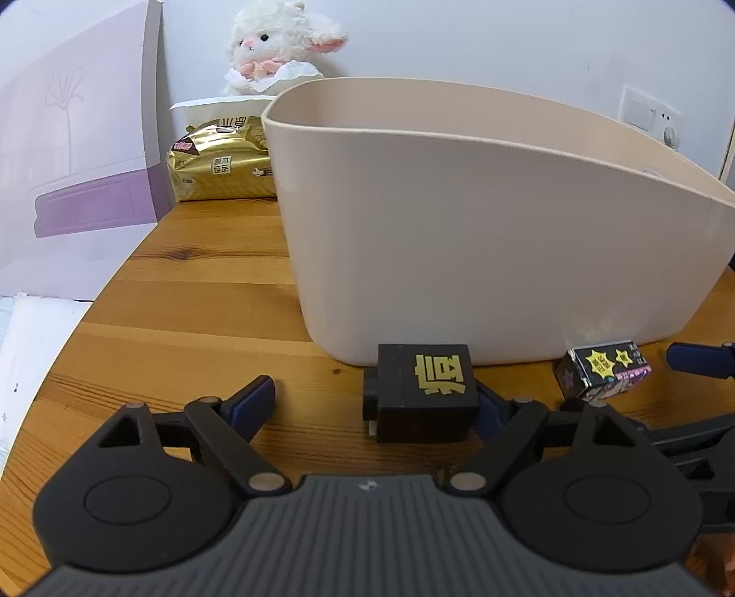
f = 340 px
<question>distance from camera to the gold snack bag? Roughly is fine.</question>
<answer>30 cm</answer>
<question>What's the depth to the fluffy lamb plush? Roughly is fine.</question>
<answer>32 cm</answer>
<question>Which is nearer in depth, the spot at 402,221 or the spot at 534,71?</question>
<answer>the spot at 402,221</answer>
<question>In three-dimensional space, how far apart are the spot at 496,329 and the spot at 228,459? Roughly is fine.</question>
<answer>12 cm</answer>
